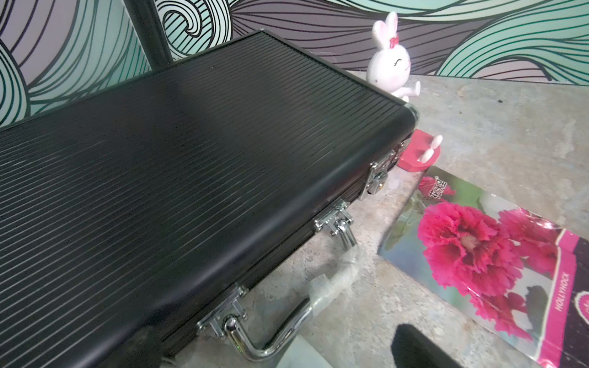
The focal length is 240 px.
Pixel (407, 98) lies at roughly 8.7 in from the camera.
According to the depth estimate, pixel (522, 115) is 12.1 in from the camera.
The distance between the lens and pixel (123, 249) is 4.9 in.
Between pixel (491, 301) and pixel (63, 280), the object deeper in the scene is pixel (491, 301).
